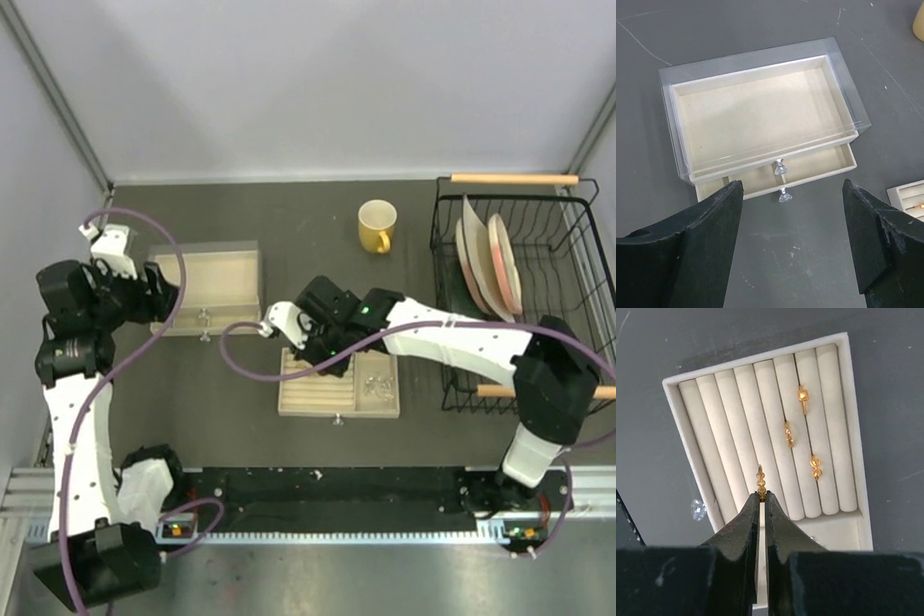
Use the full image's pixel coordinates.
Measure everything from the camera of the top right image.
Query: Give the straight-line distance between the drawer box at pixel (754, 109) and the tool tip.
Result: 23.1 cm
